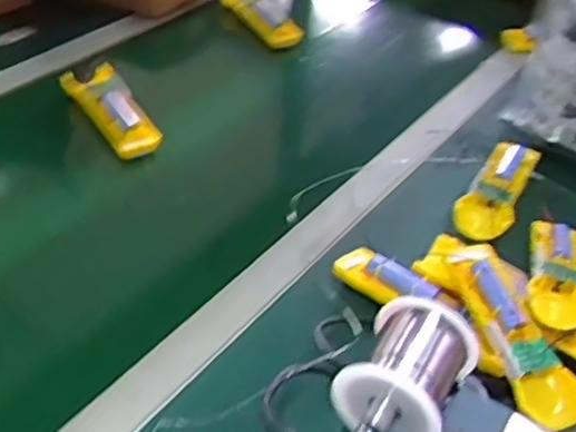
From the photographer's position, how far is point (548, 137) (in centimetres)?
76.8

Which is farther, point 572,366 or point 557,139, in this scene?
point 557,139

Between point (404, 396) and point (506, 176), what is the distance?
37.5 cm

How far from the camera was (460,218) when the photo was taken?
681 mm

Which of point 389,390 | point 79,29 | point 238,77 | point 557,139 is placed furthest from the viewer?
point 238,77

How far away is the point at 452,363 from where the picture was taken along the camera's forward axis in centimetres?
44.2

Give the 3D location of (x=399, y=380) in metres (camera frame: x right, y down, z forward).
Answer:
(0.061, 0.090, 0.399)

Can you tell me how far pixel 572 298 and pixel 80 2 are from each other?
28.20 inches

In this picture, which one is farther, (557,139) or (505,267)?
(557,139)

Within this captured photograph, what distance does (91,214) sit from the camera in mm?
970

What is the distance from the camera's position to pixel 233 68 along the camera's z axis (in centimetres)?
143.2

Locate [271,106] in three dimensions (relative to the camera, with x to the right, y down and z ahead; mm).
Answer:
(-36, -236, 1551)

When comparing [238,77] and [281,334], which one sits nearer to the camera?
[281,334]

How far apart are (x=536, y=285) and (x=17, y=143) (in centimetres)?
83.7

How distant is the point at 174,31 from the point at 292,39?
0.312 metres

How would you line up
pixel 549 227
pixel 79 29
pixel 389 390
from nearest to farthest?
pixel 389 390, pixel 549 227, pixel 79 29

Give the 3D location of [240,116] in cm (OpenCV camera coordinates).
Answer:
(-10.8, -22.4, 161.6)

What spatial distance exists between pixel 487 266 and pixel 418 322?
171 millimetres

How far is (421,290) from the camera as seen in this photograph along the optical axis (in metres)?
0.597

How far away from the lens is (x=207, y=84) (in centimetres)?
150.9

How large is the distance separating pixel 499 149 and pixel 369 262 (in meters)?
0.224

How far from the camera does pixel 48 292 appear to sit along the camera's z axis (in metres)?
1.065

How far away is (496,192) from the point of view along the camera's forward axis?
70.4cm
